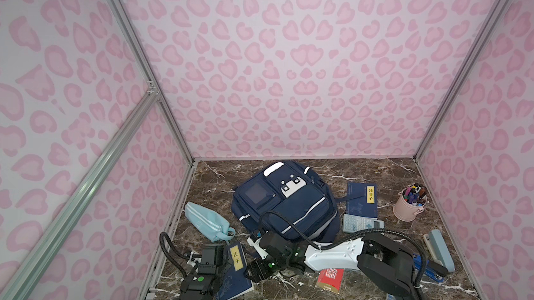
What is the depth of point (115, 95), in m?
0.767
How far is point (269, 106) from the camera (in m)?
1.047
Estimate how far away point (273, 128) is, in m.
1.128
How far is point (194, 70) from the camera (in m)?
0.921
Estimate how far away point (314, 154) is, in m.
1.260
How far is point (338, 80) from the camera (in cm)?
96.0
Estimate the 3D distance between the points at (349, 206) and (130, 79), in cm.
95.9
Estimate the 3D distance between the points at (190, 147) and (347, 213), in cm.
83.9
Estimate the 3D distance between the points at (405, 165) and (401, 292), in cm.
83.8
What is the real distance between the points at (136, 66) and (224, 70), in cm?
30.7
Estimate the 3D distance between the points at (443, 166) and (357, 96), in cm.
50.7
